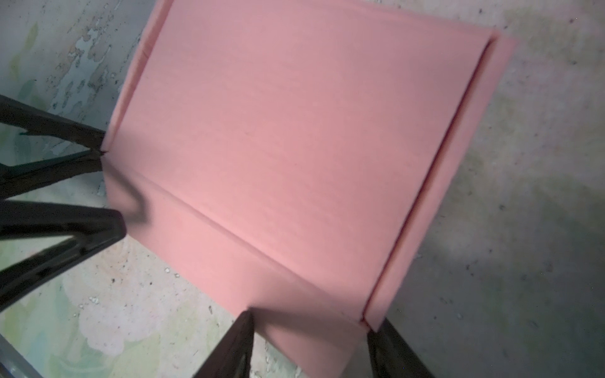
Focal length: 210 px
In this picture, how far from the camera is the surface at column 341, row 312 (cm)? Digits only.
7.5
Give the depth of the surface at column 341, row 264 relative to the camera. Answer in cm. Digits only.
7.6
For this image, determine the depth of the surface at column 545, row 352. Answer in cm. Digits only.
9.1
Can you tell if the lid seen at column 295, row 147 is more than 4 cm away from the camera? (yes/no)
yes
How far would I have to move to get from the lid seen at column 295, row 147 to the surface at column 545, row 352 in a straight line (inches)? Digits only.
5.3
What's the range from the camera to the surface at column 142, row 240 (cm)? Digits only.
11.8
